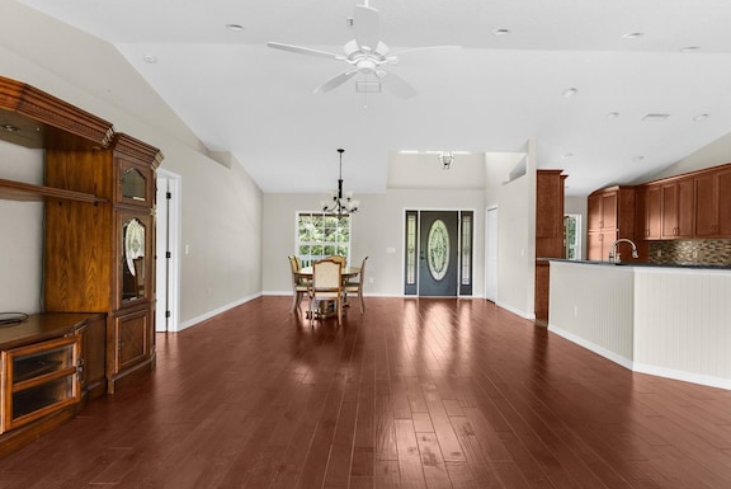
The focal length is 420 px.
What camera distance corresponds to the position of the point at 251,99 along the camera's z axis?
564cm

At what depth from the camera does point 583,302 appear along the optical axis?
15.9 feet

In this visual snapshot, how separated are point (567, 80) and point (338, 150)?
3.77 m

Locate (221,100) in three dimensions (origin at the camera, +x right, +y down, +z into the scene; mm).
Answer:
(-1903, -1900, 5619)

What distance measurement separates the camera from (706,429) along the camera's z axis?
264 cm

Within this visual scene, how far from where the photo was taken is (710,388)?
343cm

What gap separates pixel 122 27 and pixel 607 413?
485 centimetres

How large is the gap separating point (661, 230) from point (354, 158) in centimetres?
559

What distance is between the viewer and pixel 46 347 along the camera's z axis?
2.61 metres

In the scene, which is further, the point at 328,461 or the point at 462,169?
the point at 462,169

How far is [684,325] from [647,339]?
318 mm

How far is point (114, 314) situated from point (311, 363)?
1726 mm

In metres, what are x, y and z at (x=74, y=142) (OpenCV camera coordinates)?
(-2.05, -0.72, 3.01)

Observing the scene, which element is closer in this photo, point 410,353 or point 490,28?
point 490,28

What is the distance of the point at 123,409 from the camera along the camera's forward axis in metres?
2.98

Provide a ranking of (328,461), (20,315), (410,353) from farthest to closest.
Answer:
(410,353), (20,315), (328,461)

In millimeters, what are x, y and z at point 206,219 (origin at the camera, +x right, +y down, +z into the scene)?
(-2422, -388, 6472)

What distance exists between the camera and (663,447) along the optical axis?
239 centimetres

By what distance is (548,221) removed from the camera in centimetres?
663

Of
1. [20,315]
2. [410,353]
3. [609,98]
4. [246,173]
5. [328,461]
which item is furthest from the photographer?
[246,173]

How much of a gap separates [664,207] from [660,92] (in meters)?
2.83

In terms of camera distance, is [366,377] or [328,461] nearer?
[328,461]

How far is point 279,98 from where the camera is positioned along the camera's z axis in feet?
18.3
